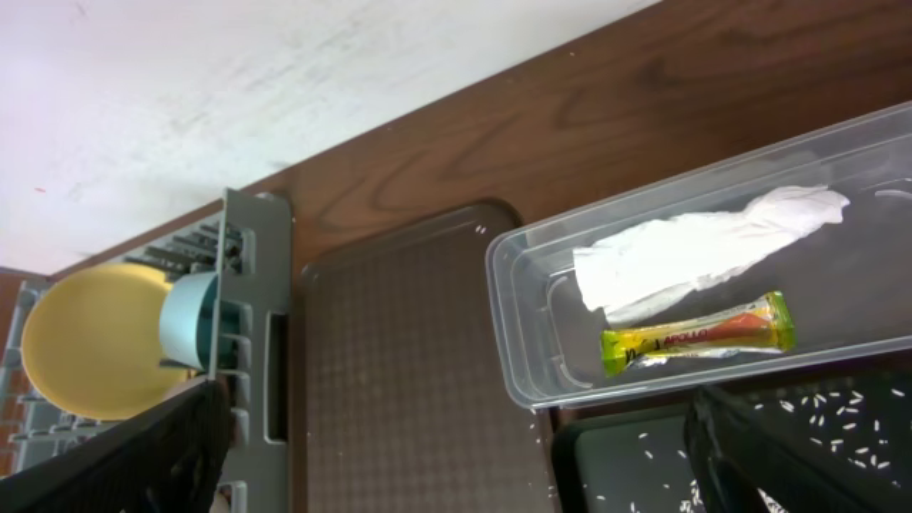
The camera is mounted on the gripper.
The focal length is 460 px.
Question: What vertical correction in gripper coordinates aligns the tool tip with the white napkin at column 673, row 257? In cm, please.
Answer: down by 8.2 cm

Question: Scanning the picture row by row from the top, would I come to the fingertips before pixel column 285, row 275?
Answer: no

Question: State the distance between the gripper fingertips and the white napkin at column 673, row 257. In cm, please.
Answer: approx. 32.4 cm

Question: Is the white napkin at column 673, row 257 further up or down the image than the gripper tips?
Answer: up

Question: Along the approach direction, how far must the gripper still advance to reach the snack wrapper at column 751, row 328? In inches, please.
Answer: approx. 8.3 in

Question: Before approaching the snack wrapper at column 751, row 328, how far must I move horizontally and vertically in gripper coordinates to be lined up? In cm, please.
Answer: right by 21.7 cm, then down by 11.7 cm

